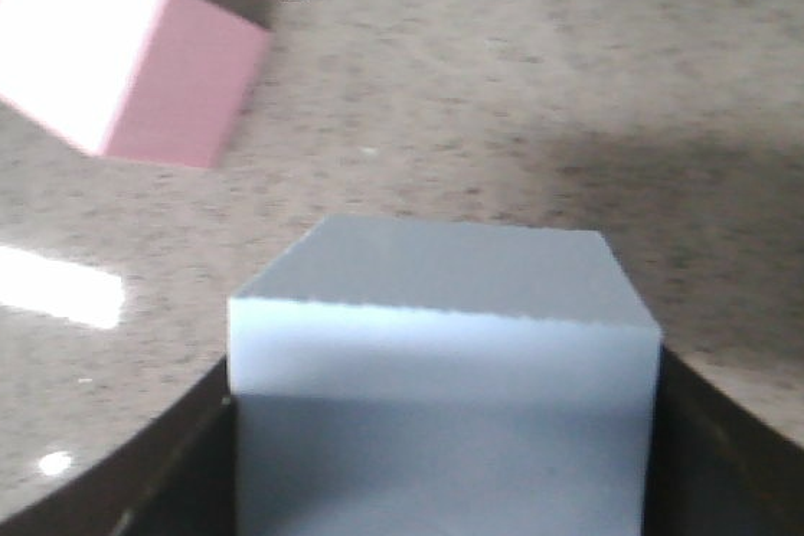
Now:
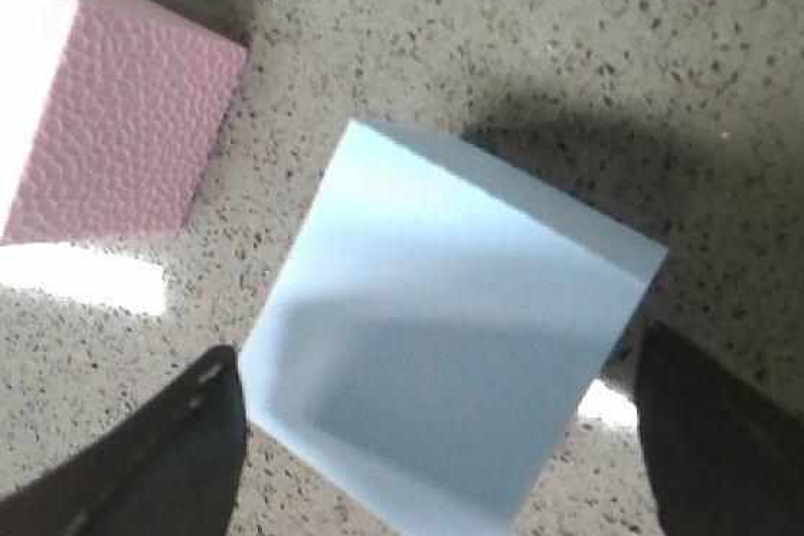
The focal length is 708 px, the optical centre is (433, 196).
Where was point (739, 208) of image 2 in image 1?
[619, 154]
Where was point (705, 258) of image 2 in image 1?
[596, 189]
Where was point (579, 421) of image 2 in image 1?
hidden
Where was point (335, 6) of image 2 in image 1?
[339, 5]
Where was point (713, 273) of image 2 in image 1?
[601, 199]
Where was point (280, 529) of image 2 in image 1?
hidden
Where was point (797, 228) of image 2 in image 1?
[656, 167]
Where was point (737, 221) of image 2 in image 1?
[617, 163]
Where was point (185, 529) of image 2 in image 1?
on the gripper
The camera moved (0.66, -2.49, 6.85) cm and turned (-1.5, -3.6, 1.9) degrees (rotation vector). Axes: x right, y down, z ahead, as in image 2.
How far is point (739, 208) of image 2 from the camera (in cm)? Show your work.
Match in image 1: (619, 154)
Lens distortion: small
With the camera's turn undone = (619, 154) rotated by (1.5, 3.6, -1.9) degrees = (666, 127)
Shift in y = 127 - 208 = -81 px
Pixels from centre = 127 - 196 = -69 px
Depth = (focal length * move down - pixels from centre * move ahead) / shift = (708 * (-2.49) - (-69) * 6.85) / (-81) = (-1762.92 - (-472.65)) / (-81) = -1290.27 / (-81) = 15.9 cm
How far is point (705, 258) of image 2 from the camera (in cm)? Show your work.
Match in image 1: (596, 189)
Lens distortion: small
With the camera's turn undone = (596, 189) rotated by (1.5, 3.6, -1.9) degrees = (643, 164)
Shift in y = 164 - 258 = -94 px
Pixels from centre = 164 - 196 = -32 px
Depth = (focal length * move down - pixels from centre * move ahead) / shift = (708 * (-2.49) - (-32) * 6.85) / (-94) = (-1762.92 - (-219.2)) / (-94) = -1543.72 / (-94) = 16.4 cm
